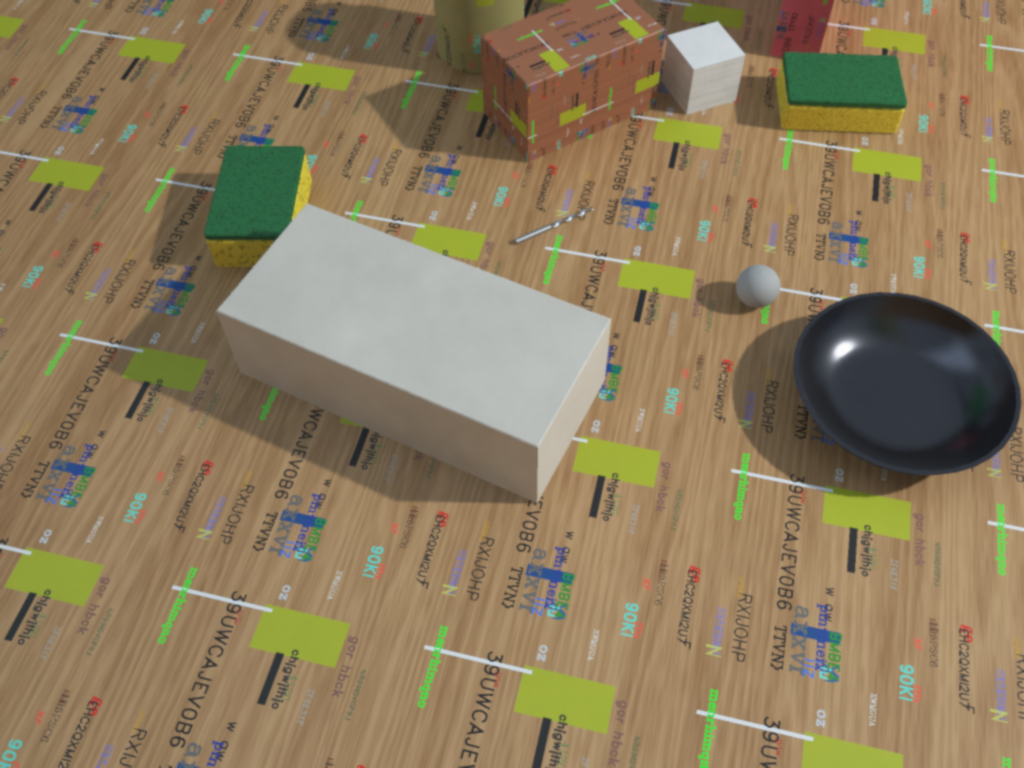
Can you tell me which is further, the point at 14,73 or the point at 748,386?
the point at 14,73

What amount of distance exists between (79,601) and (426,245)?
0.336 metres

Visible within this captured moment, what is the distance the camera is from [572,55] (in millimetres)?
759

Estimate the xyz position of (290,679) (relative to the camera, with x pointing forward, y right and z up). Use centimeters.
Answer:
(57.3, -12.4, -16.5)

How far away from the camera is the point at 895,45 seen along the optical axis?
87.8 cm

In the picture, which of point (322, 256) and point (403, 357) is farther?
point (322, 256)

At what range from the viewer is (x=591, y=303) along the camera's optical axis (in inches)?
28.45

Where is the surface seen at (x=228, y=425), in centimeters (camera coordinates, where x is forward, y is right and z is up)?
(66.9, -18.5, -2.7)

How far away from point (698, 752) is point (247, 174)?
49.8 cm

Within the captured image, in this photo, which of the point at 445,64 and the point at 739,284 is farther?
the point at 445,64

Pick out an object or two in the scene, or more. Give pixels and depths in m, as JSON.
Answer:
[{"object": "sponge", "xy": [255, 201], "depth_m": 0.733}, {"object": "box", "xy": [419, 348], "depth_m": 0.618}]

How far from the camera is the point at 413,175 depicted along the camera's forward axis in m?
0.797

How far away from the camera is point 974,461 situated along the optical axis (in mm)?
614

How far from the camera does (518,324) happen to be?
62.7cm

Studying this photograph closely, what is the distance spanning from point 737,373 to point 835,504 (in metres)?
0.110

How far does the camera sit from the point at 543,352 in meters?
0.615

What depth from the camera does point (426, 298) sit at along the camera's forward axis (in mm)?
639

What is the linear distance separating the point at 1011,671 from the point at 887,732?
0.271 feet
